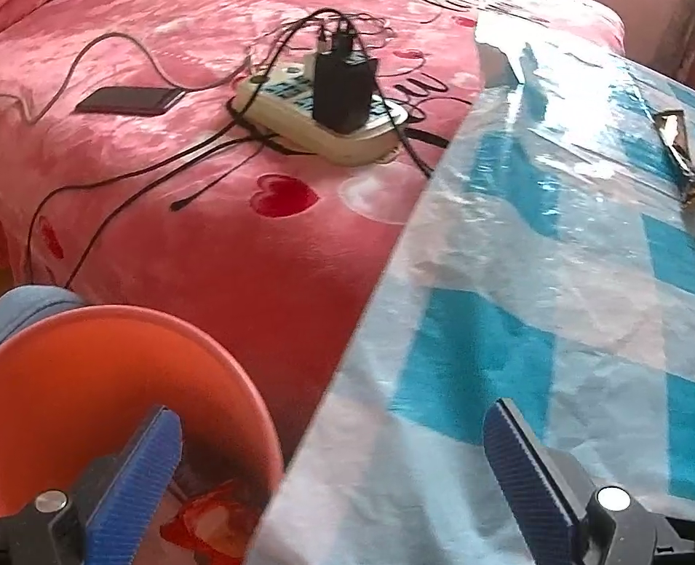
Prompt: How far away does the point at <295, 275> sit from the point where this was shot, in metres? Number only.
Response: 0.296

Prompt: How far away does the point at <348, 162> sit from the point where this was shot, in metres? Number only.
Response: 0.381

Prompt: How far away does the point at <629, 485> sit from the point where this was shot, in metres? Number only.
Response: 0.120

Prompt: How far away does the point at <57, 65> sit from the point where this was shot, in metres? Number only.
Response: 0.576

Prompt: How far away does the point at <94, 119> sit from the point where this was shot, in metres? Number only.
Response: 0.433

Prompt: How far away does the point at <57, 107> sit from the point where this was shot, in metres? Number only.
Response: 0.461

